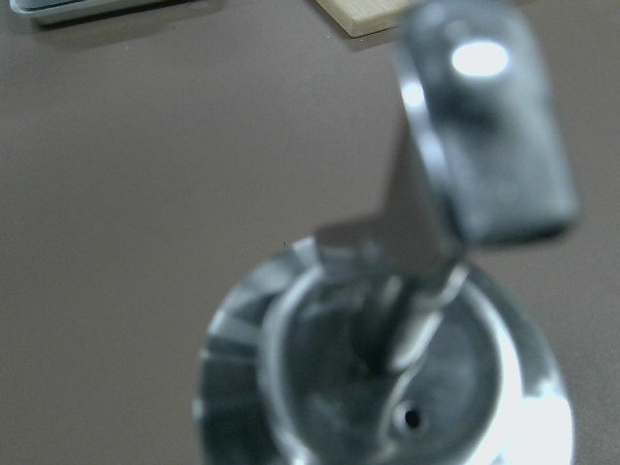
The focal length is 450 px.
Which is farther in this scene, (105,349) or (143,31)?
(143,31)

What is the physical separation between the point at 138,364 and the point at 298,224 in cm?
12.1

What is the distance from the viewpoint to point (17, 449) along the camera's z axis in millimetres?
206

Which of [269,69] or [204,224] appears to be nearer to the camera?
[204,224]

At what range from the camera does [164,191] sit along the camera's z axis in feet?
0.980

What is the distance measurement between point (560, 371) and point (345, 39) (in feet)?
1.046

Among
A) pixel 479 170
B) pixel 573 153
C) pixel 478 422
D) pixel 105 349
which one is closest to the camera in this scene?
pixel 479 170

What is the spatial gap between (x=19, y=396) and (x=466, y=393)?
0.705 ft

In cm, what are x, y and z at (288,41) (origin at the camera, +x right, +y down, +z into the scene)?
(-2.1, -17.2, 40.5)

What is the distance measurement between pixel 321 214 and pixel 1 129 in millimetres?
253

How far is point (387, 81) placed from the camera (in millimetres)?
369

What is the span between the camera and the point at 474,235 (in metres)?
0.121

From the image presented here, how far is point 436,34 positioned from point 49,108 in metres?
0.307

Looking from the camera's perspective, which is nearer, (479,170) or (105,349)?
(479,170)

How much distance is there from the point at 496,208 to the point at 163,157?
25.3cm

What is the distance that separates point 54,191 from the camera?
299 mm

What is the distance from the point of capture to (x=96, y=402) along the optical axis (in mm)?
218

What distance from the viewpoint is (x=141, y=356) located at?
232 mm

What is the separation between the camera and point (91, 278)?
25.9 centimetres

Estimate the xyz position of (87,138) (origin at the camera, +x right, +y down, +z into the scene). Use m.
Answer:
(-0.165, -0.069, 0.330)

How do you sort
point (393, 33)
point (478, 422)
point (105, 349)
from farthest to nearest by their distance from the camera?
point (393, 33) → point (105, 349) → point (478, 422)

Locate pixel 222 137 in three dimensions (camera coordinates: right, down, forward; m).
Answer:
(-0.065, -0.069, 0.330)

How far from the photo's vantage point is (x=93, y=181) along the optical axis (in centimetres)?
30.4
